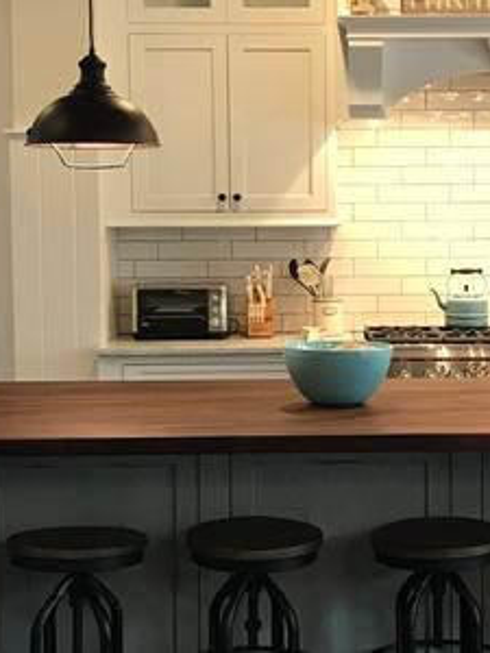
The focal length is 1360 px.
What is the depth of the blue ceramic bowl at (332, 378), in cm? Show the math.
Opposite edges: (284, 361), (391, 364)
Actual span ≈ 25.6 cm
Span in pixels = sqrt((391 - 284)^2 + (364 - 361)^2) = 107 px
Distance = focal length * actual span / span in pixels = 1360 * 25.6 / 107 = 325.4 cm
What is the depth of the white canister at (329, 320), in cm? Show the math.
Opposite edges: (329, 296), (329, 338)
Actual span ≈ 17.2 cm
Span in pixels = 338 - 296 = 42 px
Distance = focal length * actual span / span in pixels = 1360 * 17.2 / 42 = 557.0 cm
